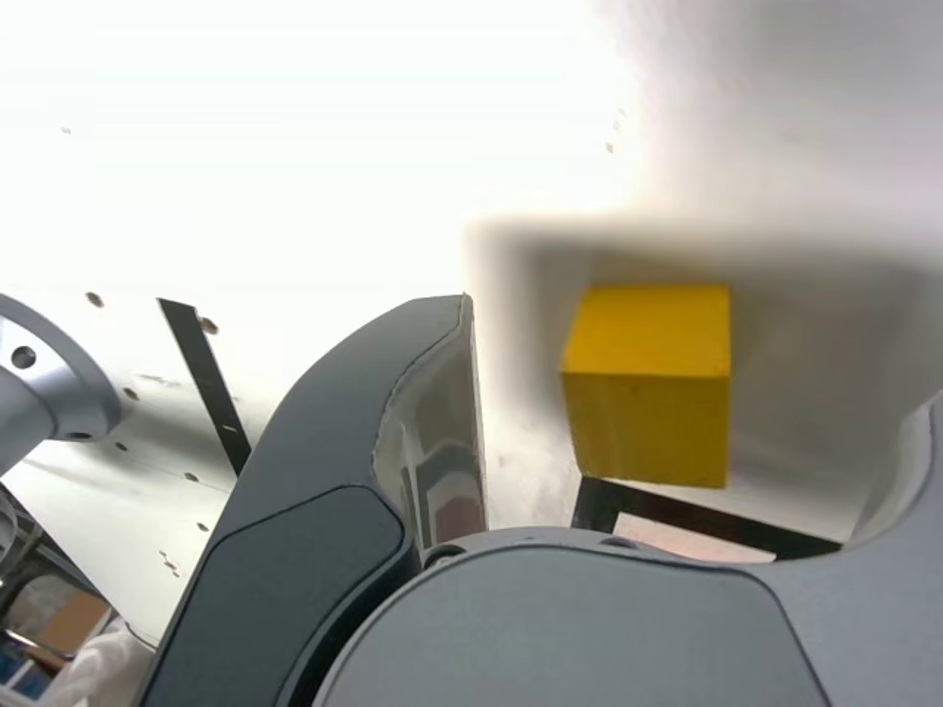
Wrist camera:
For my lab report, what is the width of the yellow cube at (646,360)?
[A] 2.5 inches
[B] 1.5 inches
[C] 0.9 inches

B

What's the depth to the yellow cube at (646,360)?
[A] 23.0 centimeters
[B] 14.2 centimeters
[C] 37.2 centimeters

B

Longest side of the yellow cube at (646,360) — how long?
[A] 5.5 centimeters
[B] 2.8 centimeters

A

